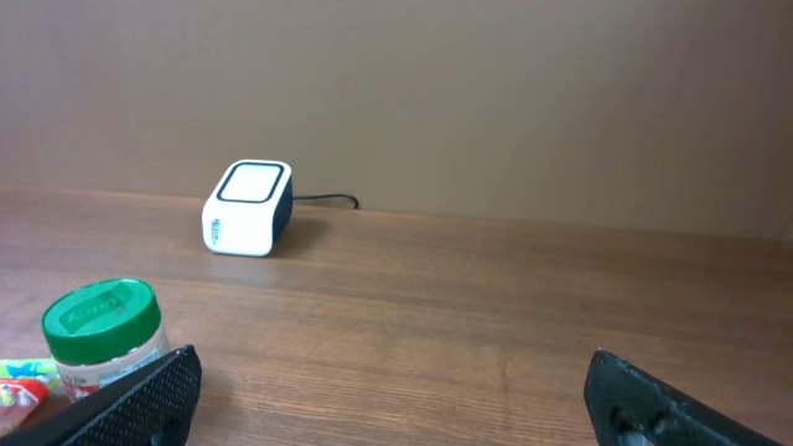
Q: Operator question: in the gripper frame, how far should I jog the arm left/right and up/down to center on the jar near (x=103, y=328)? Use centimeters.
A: Move the gripper 18 cm left and 9 cm down.
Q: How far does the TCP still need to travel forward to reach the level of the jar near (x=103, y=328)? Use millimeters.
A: That'd be 127 mm.
